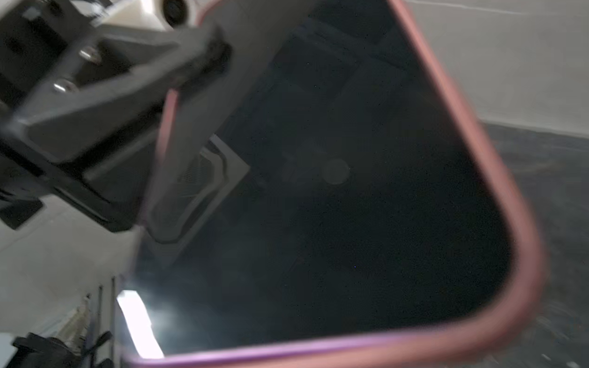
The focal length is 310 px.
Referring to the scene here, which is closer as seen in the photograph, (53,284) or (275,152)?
(275,152)

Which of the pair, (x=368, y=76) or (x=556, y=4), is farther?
(x=556, y=4)

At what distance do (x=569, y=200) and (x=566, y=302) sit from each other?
140mm

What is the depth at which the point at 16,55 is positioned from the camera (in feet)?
0.390

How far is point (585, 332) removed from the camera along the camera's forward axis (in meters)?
0.313

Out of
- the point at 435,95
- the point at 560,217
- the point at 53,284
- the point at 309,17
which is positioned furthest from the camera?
the point at 53,284

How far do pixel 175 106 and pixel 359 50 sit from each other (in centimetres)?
6.3

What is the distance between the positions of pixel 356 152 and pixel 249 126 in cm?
3.4

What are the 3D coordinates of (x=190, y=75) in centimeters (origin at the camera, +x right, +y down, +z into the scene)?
(-3.8, -3.7, 11.0)

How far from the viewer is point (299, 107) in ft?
0.278

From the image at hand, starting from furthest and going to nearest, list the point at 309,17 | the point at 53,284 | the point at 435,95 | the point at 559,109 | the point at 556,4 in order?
1. the point at 53,284
2. the point at 559,109
3. the point at 556,4
4. the point at 309,17
5. the point at 435,95

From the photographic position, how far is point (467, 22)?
22.28 inches

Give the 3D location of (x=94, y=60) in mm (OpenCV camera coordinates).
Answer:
(-87, -51, 125)

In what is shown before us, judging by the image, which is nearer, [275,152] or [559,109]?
[275,152]

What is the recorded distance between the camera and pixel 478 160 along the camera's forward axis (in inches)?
2.17

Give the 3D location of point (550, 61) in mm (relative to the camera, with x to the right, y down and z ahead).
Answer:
(357, -163, 500)

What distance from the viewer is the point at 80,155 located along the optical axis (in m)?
0.115

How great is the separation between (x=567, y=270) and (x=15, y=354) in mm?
574

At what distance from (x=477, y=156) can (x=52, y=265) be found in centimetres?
74.4

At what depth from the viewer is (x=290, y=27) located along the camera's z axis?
10.9 cm

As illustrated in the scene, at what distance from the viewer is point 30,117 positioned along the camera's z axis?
10.2 cm

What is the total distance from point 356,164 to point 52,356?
1.375 ft

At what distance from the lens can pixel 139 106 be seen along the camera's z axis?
0.107 metres
